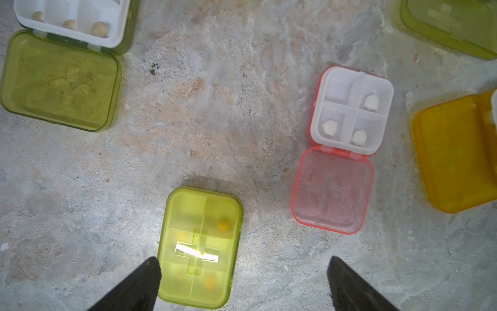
**Right or left: which way to slide the gripper toward the open pink pillbox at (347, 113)?**
right

**Report the distance the open pink pillbox lies ahead of the fingertips along the gripper's heading. Report lengths in centimeters. Just the number.**
10.7

